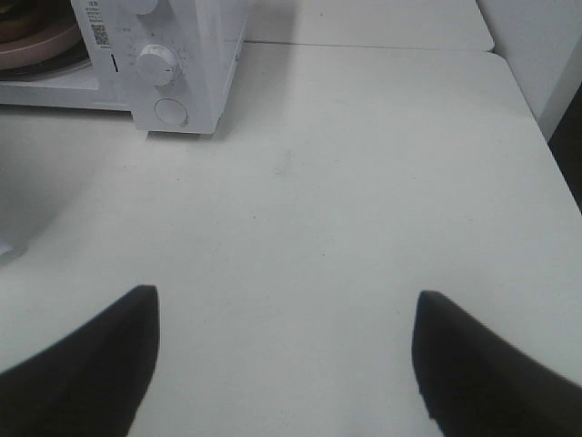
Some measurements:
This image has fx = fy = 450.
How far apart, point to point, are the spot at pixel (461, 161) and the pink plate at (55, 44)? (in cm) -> distance from the spot at pixel (461, 161) to the pink plate at (55, 44) is roughly 50.0 centimeters
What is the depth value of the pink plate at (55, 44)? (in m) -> Looking through the camera, the pink plate at (55, 44) is about 0.549 meters away.
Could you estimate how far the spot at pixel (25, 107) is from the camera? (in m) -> The distance from the camera to the spot at pixel (25, 107) is 0.579 meters.
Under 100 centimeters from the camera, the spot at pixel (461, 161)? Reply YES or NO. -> YES.
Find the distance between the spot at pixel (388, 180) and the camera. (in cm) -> Relative to the camera, the spot at pixel (388, 180) sits at a depth of 50.2 centimeters.
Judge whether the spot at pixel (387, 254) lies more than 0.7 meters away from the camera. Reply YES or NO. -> NO.
